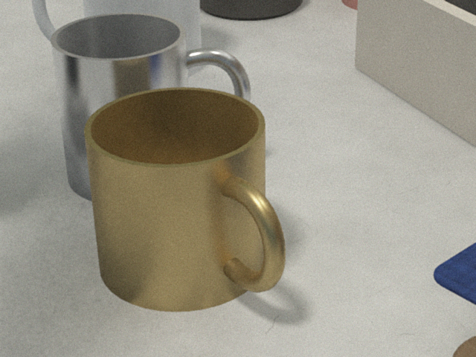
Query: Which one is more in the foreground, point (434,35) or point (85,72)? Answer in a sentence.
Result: Of point (434,35) and point (85,72), nearest the camera position is point (85,72).
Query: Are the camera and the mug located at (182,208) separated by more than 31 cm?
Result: Yes
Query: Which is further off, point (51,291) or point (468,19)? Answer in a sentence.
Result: Of point (51,291) and point (468,19), the camera is farther from point (468,19).
